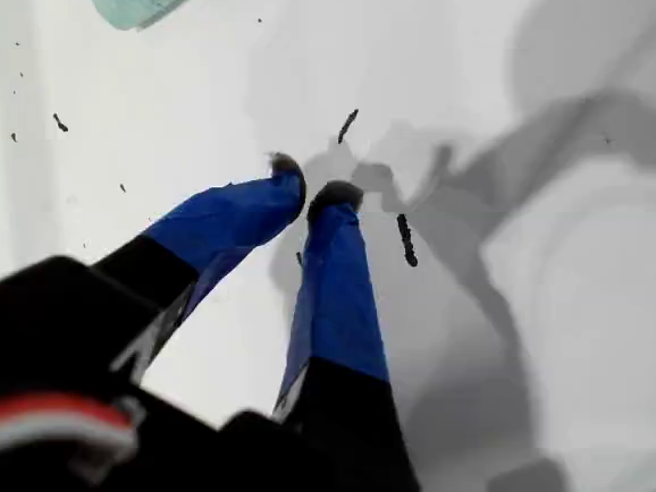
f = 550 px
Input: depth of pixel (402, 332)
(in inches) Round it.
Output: 7 in
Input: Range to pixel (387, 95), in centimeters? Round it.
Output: 17 cm
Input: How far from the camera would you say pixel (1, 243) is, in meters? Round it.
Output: 0.27 m
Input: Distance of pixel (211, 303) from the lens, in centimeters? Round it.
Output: 22 cm
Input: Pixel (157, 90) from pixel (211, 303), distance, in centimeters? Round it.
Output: 9 cm
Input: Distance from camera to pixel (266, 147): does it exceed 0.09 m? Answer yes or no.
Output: Yes
